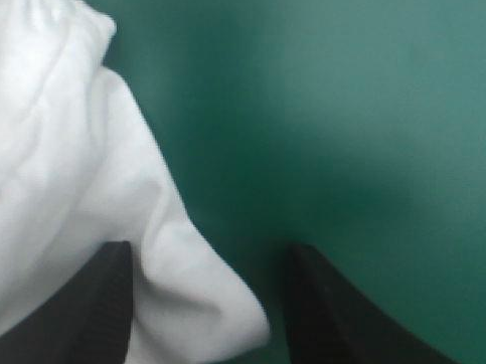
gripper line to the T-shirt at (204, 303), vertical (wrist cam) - down: 0.006 meters
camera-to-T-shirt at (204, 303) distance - 0.123 meters
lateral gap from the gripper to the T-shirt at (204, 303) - left: 0.001 meters
